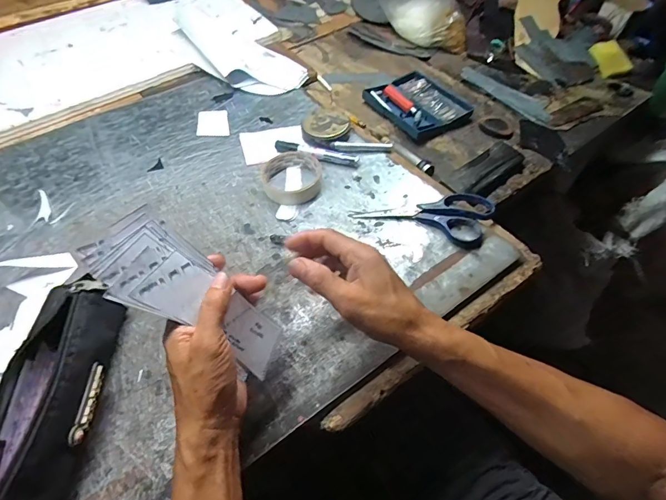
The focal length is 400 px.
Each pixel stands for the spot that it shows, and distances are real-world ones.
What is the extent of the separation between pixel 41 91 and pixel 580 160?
43.26 inches

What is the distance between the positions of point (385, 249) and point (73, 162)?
49.4cm

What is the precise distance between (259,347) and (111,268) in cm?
13.8

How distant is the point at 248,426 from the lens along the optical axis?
36.9 cm

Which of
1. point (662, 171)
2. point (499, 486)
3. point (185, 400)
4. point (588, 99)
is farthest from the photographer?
point (662, 171)

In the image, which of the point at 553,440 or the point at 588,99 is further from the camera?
the point at 588,99

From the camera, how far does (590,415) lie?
32.1 cm

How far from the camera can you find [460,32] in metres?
0.838

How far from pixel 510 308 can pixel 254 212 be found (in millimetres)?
1209

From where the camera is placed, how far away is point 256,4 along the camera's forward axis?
0.945 metres

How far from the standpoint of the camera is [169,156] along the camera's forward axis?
611 millimetres

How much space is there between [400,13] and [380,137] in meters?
0.379

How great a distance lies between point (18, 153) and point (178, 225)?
32.8cm

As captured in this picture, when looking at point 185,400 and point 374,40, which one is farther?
point 374,40

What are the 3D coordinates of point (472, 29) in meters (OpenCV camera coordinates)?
(0.315, -0.497, 0.892)

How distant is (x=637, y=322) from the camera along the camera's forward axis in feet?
4.319

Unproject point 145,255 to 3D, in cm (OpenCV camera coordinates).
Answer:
(-14.4, 0.4, 30.3)

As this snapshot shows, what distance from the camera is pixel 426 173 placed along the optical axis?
576 millimetres

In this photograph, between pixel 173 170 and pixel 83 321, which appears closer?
pixel 83 321

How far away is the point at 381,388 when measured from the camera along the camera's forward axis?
0.397 metres

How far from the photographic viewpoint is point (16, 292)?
0.465 m

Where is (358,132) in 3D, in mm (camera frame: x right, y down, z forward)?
(41, -192, 645)

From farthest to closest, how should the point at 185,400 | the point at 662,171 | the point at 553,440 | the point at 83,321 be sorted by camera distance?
the point at 662,171 > the point at 83,321 > the point at 553,440 > the point at 185,400
